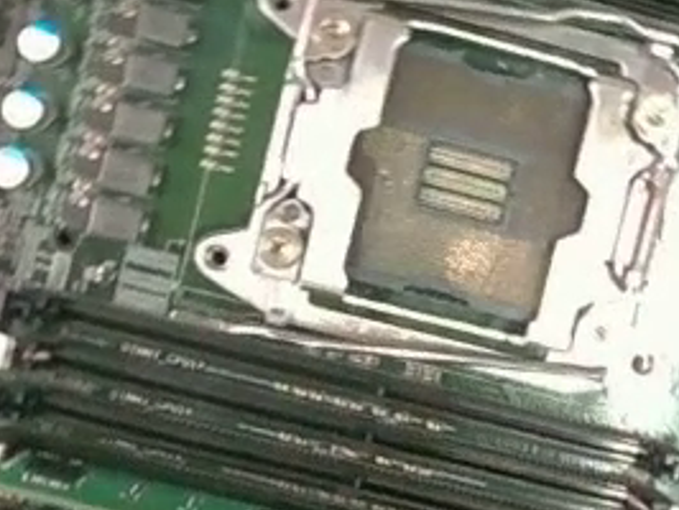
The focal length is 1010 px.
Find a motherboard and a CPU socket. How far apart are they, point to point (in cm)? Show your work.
Motherboard: at (325, 133), depth ≈ 20.6 cm
CPU socket: at (473, 154), depth ≈ 21.3 cm
Offset in the image plane ≈ 3.1 cm
Depth offset = 21.3 - 20.6 = 0.7 cm
Distance = √(offset in the image plane² + depth offset²) = √(3.1² + 0.7²) = 3.2 cm
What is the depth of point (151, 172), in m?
0.21
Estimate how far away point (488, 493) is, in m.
0.22
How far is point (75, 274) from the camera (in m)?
0.21
